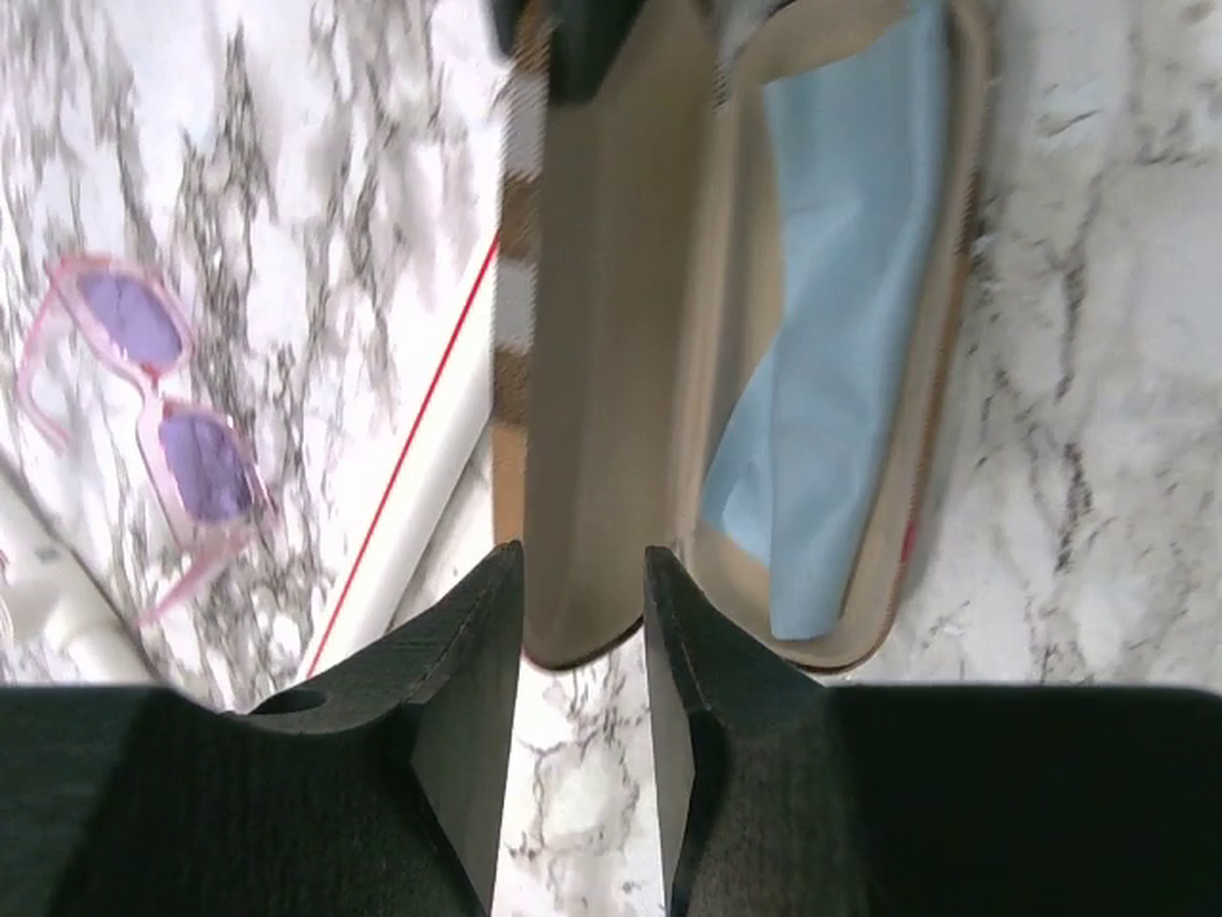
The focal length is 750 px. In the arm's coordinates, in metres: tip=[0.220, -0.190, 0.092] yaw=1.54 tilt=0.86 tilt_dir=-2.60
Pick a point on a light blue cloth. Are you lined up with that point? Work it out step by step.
Light blue cloth: at (860, 123)
Spot straight below the gripper: (725, 498)
Error right in the image ≈ 0.035 m
Error up in the image ≈ 0.090 m
Image right, in the arm's axes = (cos(yaw), sin(yaw)) = (cos(1.54), sin(1.54)) = (0.031, 1.000)
Image up, in the arm's axes = (-sin(yaw), cos(yaw)) = (-1.000, 0.031)
Move = error right × image right + error up × image up = 0.035 × (0.031, 1.000) + 0.090 × (-1.000, 0.031) = (-0.089, 0.038) m
Goal = tip + move = (0.220, -0.190) + (-0.089, 0.038) = (0.131, -0.152) m
Length of the move = √((-0.089)² + 0.038²) = 0.097 m
Lined up (within 0.02 m)? 0.097 ≥ 0.02, so no
